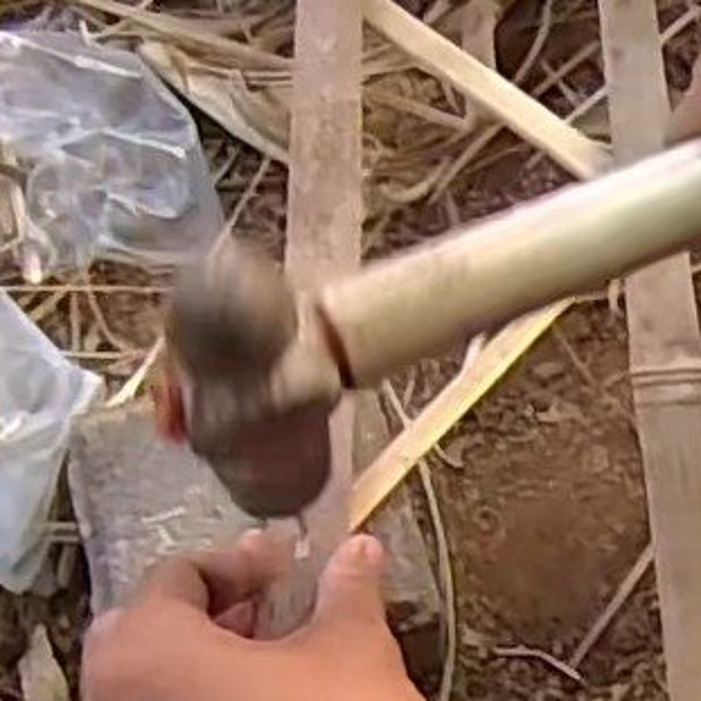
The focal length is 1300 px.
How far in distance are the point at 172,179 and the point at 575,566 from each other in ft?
0.724

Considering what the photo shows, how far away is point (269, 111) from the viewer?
0.557m

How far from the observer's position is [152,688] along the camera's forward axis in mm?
295

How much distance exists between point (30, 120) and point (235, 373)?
0.992 ft

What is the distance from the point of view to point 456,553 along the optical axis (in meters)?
0.447

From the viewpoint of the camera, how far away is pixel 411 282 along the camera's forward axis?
0.965 ft

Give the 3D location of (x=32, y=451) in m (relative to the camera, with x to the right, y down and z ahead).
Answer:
(-0.104, 0.033, 0.439)

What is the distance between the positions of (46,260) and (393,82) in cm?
15.9

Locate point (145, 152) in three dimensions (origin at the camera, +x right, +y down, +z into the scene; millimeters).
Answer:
(-79, -78, 512)

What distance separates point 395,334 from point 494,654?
17.8cm

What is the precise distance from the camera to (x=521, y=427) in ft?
1.545

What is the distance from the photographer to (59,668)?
442mm

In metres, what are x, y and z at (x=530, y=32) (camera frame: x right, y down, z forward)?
(0.079, -0.140, 0.561)

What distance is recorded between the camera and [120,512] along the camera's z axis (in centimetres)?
40.4

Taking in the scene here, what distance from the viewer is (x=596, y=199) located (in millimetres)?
306

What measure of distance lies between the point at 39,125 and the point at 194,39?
7.9 cm

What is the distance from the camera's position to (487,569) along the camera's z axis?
1.455ft
